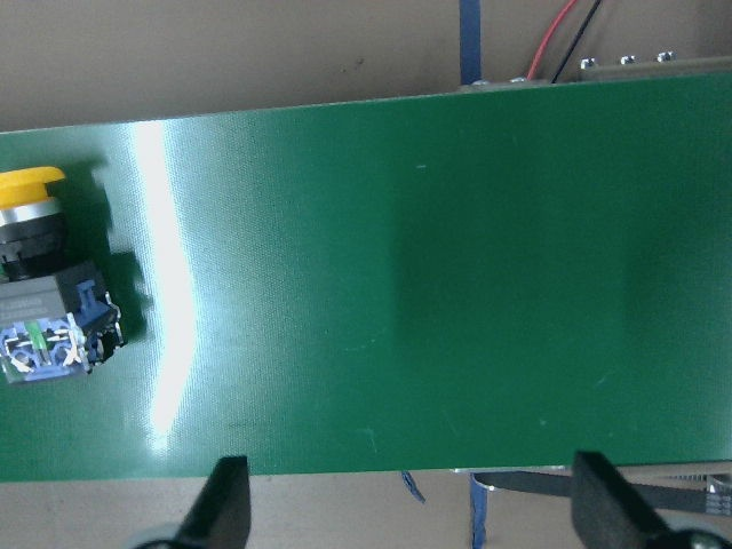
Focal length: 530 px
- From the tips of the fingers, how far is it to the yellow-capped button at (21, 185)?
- 17.0 cm
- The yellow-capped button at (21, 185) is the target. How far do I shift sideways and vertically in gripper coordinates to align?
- 13.9 cm to the left and 8.8 cm up
